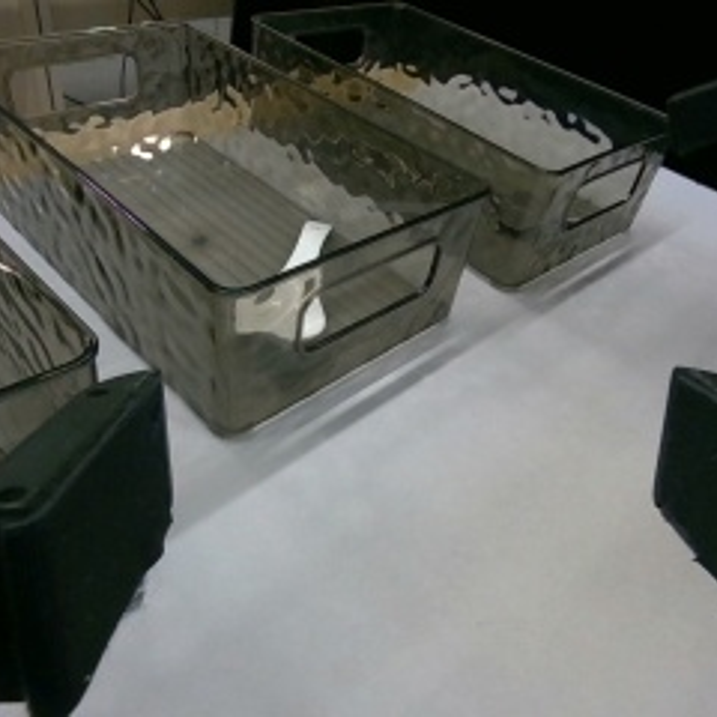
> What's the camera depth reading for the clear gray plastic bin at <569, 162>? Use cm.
47.8 cm
